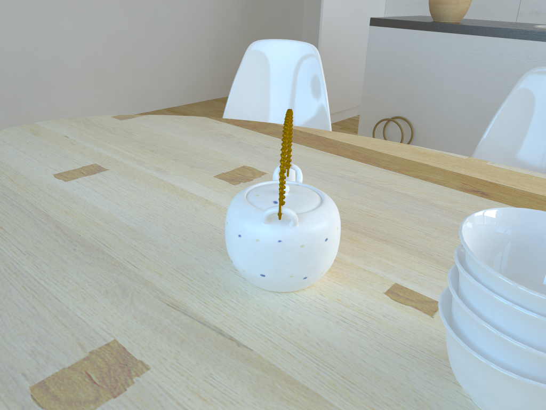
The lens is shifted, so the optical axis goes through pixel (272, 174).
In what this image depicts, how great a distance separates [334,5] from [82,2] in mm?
1876

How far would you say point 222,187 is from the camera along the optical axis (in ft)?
2.87

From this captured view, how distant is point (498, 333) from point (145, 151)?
2.74 feet

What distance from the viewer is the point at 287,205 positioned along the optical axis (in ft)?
1.82

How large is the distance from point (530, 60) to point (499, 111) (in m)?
0.76

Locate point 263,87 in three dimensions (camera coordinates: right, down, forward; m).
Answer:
(-0.03, -0.32, 1.74)

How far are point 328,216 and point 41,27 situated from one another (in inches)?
135

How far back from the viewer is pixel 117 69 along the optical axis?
3.85 meters

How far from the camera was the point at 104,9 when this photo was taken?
3636 millimetres

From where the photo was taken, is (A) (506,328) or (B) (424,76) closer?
(A) (506,328)

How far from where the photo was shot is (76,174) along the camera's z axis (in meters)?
0.91

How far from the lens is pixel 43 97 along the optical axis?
11.4 feet

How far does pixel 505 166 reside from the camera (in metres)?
1.04

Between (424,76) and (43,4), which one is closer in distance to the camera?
(424,76)

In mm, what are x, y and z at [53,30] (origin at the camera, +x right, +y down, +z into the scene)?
(-1578, -1036, 3386)

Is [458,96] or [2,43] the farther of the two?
[2,43]

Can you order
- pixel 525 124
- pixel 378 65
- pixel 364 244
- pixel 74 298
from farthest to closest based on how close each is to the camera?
pixel 378 65 > pixel 525 124 > pixel 364 244 > pixel 74 298

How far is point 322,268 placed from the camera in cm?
56

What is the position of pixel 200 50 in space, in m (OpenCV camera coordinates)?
(-0.68, -1.18, 4.46)

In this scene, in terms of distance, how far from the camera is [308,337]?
20.0 inches

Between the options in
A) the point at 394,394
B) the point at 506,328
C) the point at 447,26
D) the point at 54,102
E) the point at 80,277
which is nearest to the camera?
the point at 506,328

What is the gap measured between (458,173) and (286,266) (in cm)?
60

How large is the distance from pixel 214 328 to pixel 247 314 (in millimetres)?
43
